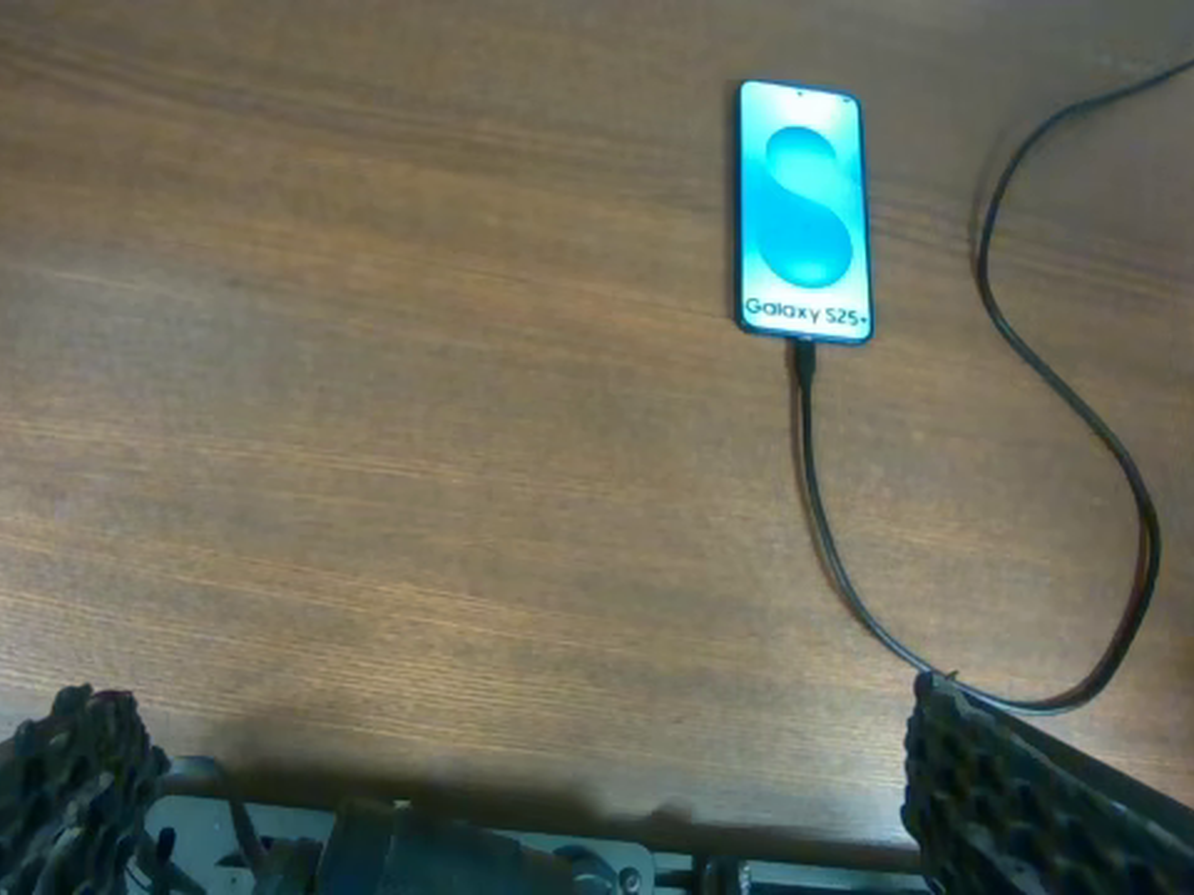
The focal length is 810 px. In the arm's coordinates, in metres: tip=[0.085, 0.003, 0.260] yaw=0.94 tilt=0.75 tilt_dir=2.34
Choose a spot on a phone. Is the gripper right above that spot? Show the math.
Phone: at (807, 299)
Where the gripper would land: (432, 694)
Error right in the image ≈ 0.191 m
Error up in the image ≈ 0.204 m
Image right, in the arm's axes = (cos(yaw), sin(yaw)) = (cos(0.94), sin(0.94)) = (0.590, 0.808)
Image up, in the arm's axes = (-sin(yaw), cos(yaw)) = (-0.808, 0.590)
Move = error right × image right + error up × image up = 0.191 × (0.590, 0.808) + 0.204 × (-0.808, 0.590) = (-0.052, 0.275) m
New position = tip + move = (0.085, 0.003) + (-0.052, 0.275) = (0.033, 0.278) m
Length of the move = √((-0.052)² + 0.275²) = 0.280 m
Lined up (within 0.02 m)? 0.280 ≥ 0.02, so no
